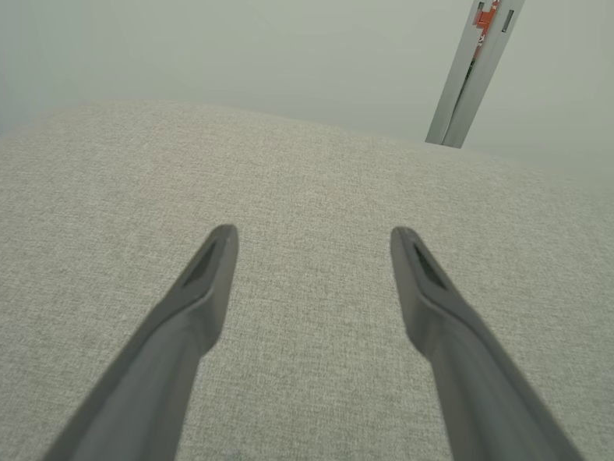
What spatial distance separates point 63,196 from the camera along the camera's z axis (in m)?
0.27

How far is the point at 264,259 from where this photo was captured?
9.54 inches

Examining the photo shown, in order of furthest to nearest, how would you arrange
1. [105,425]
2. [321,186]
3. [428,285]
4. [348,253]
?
[321,186] → [348,253] → [428,285] → [105,425]

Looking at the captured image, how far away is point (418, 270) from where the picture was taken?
0.09m

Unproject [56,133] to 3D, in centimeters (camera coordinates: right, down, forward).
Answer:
(-23.7, -9.2, 34.9)

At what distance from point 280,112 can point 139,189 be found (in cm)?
50.9

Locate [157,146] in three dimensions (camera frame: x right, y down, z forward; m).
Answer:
(-0.135, -0.076, 0.338)

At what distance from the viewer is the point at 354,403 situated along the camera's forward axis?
0.602 feet

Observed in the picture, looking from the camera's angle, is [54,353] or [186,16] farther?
[186,16]

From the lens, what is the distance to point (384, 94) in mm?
706

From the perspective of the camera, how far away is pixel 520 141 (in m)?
0.73

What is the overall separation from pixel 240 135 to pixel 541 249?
0.936 ft

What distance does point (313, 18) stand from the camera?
2.094 ft

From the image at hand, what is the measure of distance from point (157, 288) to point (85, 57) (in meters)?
0.71

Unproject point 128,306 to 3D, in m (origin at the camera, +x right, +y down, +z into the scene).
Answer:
(-0.096, 0.041, 0.205)

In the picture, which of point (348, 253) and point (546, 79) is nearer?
point (348, 253)

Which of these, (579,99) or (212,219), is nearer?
(212,219)

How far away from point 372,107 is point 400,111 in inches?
2.13

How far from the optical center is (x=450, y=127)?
0.74 meters

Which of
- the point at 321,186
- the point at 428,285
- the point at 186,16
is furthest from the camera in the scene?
the point at 186,16

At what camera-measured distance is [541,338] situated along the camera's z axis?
22.6cm

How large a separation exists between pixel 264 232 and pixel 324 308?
72 mm

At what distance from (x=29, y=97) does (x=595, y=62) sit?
1099 mm
